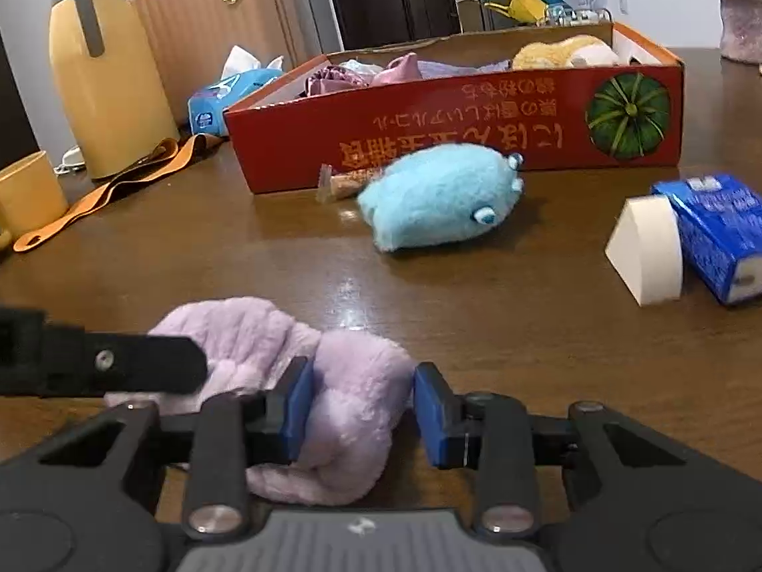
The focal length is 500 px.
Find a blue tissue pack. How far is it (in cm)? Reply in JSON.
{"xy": [737, 236], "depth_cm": 16.5}
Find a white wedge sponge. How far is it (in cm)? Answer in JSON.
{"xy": [647, 249], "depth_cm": 17.9}
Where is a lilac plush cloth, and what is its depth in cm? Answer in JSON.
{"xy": [350, 389], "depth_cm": 13.4}
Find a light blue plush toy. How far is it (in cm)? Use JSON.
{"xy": [440, 196], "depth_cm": 25.0}
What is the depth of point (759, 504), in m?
0.047
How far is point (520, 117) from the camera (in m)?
0.298
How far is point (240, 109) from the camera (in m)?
0.353
